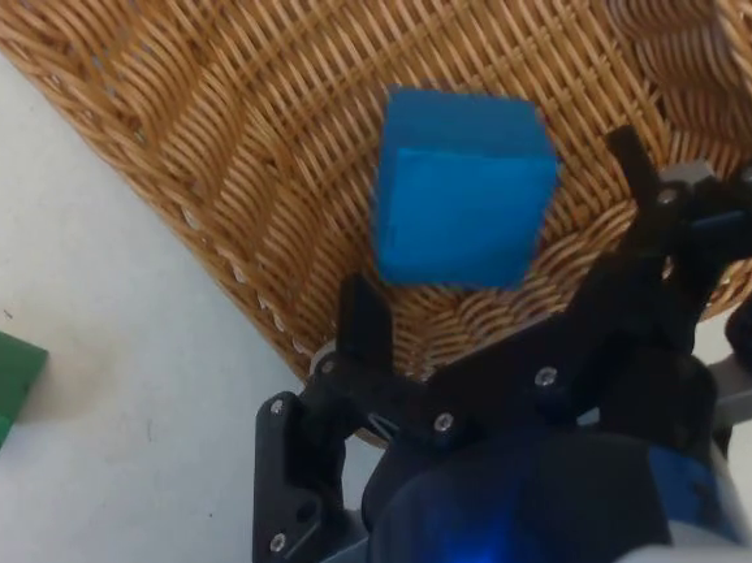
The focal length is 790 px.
Tell me the distance between the camera and the green block at pixel 1,367. -> 0.336 m
Tell me if the blue block at pixel 470,165 would slide into a 0.04 m opening without touching the sides. -> no
Estimate the true distance between the blue block at pixel 470,165 and the woven wicker basket at pixel 236,111. -> 0.096 m
